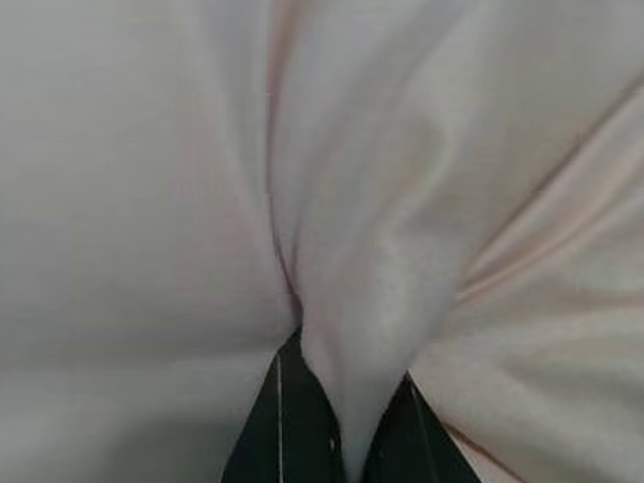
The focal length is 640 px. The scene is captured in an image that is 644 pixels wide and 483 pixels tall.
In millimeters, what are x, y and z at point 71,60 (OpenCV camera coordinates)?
(-37, -27, 93)

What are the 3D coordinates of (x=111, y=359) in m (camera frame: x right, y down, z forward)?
(-0.031, 0.017, 0.091)

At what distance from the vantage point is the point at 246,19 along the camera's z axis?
9.8cm

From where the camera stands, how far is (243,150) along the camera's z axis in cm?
9.7

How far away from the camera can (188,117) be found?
96 mm

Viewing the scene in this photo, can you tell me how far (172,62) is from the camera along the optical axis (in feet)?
0.317

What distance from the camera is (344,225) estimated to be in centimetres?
8.5

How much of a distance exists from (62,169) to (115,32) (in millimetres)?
23

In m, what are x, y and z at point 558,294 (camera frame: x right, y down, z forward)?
(0.036, 0.008, 0.100)

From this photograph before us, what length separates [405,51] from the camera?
3.63 inches

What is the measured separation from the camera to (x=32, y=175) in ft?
0.292

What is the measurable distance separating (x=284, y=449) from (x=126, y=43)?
0.063 metres

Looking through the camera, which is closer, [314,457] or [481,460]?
[314,457]

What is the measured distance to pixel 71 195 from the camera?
0.091 metres

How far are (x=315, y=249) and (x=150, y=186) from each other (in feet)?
0.091

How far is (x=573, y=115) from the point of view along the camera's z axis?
10.5cm

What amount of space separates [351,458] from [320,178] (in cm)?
3.7

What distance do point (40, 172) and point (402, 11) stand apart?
5.7 cm

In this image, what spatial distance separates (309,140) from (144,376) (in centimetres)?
4.2

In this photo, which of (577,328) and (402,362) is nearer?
(402,362)
